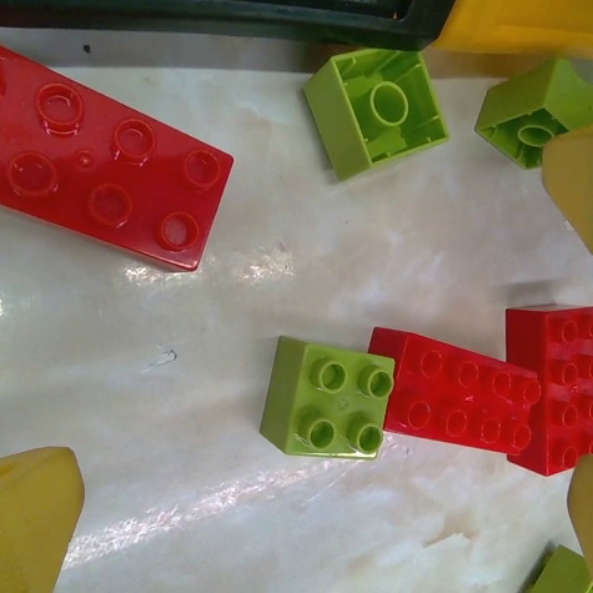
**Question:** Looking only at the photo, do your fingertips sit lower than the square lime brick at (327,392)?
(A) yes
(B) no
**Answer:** (A) yes

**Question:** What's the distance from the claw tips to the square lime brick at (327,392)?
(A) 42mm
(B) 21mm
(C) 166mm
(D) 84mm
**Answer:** (A) 42mm

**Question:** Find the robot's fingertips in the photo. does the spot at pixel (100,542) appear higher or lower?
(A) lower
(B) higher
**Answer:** (A) lower

